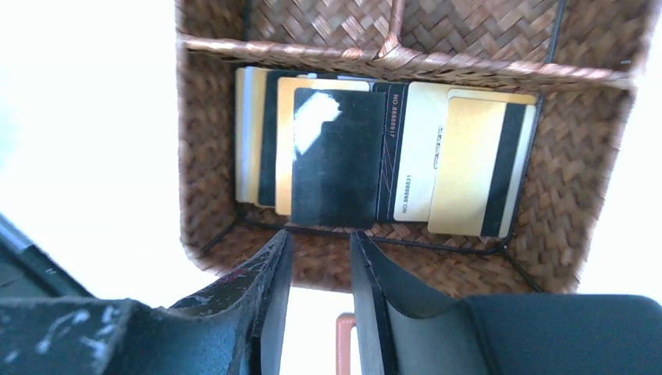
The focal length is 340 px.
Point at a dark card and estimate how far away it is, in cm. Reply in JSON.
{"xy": [339, 117], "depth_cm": 20.2}
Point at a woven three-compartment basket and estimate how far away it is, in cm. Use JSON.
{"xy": [488, 43], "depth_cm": 19.8}
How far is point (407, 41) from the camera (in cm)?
20.2
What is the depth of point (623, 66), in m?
0.134
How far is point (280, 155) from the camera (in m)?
0.211
